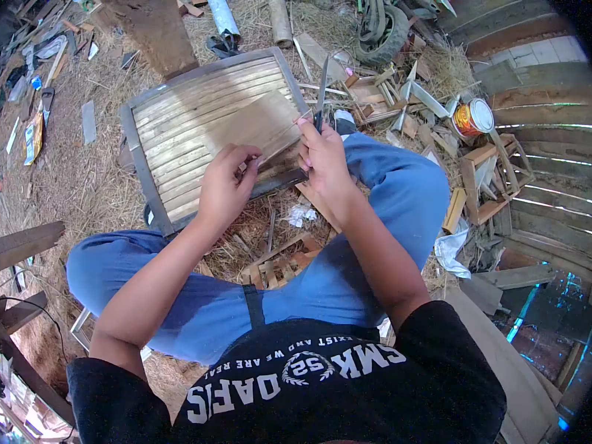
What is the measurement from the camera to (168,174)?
413mm

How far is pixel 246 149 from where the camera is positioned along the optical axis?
1.084 feet

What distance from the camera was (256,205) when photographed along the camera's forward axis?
2.585ft

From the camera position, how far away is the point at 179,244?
0.286m

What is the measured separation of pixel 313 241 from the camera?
2.473 feet

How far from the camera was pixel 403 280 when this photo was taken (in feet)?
1.183

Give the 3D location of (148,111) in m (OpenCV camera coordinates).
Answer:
(-0.322, -0.250, 0.382)

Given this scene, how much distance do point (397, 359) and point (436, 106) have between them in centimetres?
113.0

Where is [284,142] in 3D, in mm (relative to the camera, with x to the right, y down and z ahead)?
(-20, -153, 419)

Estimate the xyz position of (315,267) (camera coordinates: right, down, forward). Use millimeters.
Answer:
(41, 94, 464)

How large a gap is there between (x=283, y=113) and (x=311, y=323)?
403mm

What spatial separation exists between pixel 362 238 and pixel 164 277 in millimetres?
310

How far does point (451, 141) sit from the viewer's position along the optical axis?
39.55 inches

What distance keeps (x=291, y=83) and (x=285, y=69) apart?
42 mm

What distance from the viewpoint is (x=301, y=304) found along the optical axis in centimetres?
41.5

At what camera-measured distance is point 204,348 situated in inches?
13.29

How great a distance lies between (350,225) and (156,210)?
37.7 centimetres

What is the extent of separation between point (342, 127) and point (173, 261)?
2.465 feet
